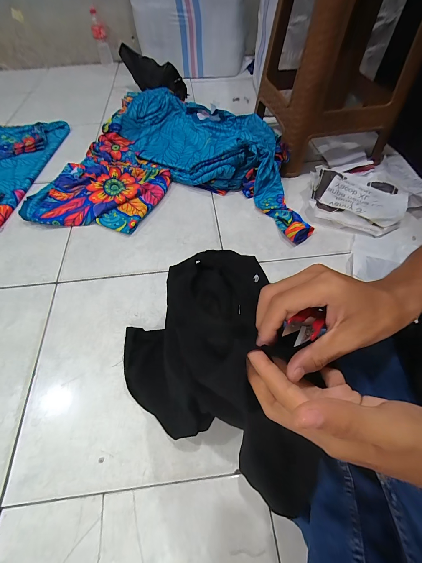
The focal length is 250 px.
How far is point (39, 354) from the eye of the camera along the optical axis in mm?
492

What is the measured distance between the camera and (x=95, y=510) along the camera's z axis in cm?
37.6

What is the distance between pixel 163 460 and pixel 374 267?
0.573m

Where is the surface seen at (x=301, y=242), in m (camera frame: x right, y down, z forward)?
(0.228, -0.099, 0.630)

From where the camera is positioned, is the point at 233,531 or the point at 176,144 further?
the point at 176,144

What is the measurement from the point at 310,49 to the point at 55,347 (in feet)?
2.849

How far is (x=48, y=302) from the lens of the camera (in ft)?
1.823

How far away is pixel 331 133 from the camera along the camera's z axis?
0.713 metres

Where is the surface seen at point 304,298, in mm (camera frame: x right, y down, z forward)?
(78, 14, 207)

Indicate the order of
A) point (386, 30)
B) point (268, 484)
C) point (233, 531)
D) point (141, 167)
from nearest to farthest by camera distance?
point (268, 484)
point (233, 531)
point (141, 167)
point (386, 30)

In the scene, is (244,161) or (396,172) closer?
(244,161)

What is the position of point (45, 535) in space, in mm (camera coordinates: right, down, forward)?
(-238, 365, 358)

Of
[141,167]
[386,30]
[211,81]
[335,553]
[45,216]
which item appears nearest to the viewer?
[335,553]

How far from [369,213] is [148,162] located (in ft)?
2.162

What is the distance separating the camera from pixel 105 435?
0.419m

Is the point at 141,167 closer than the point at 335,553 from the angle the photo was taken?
No

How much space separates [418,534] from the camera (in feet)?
0.750

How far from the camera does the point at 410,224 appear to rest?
26.18 inches

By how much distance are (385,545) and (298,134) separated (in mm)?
815

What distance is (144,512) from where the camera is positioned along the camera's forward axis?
0.374 m

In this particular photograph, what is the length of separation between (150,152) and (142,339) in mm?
623

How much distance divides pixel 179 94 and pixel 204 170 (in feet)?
1.948

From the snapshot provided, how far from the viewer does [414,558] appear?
0.735 feet
